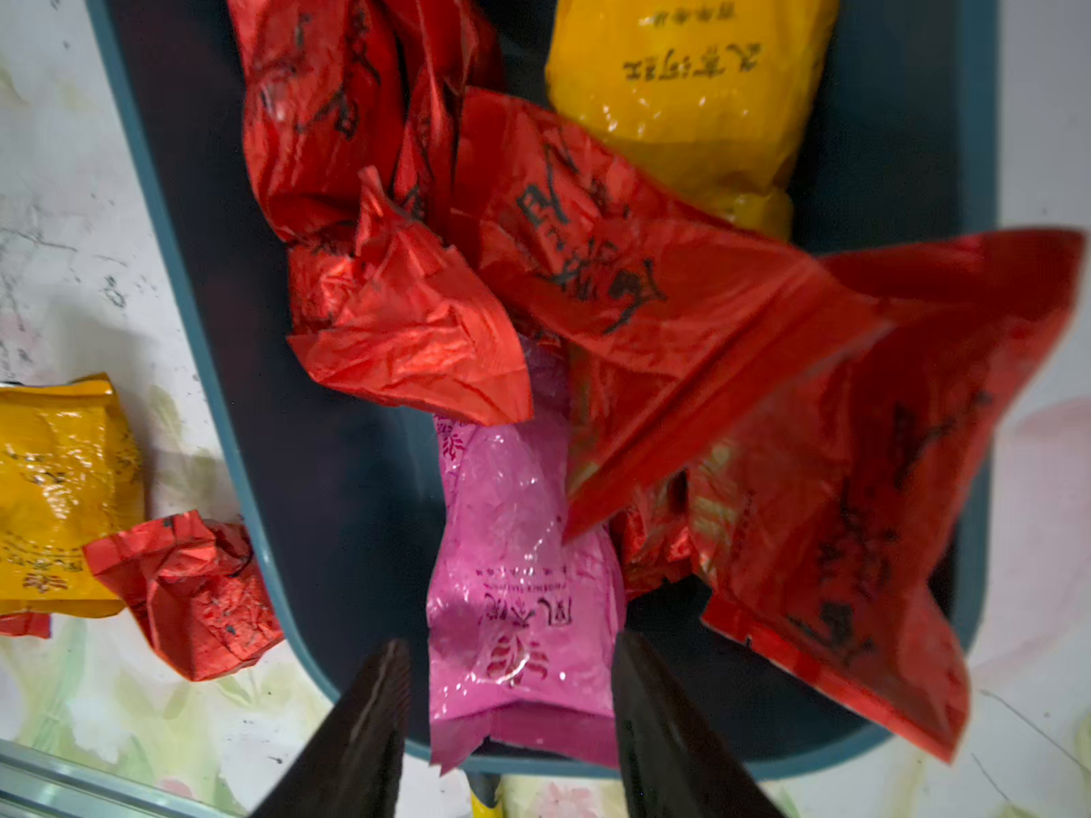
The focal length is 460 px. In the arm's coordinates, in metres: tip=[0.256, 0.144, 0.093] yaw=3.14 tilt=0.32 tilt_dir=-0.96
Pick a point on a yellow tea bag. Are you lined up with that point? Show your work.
Yellow tea bag: pixel (46, 450)
Going straight down, the gripper lands at: (526, 590)
Error right in the image ≈ -0.194 m
Error up in the image ≈ 0.015 m
Image right, in the arm's axes = (cos(yaw), sin(yaw)) = (cos(3.14), sin(3.14)) = (-1.000, 0.002)
Image up, in the arm's axes = (-sin(yaw), cos(yaw)) = (-0.002, -1.000)
Move = error right · image right + error up · image up = -0.194 · (-1.000, 0.002) + 0.015 · (-0.002, -1.000) = (0.194, -0.015) m
Goal = tip + move = (0.256, 0.144) + (0.194, -0.015) = (0.450, 0.129) m
Distance to move = √(0.194² + (-0.015)²) = 0.195 m
Lined up (within 0.02 m)? 0.195 ≥ 0.02, so no
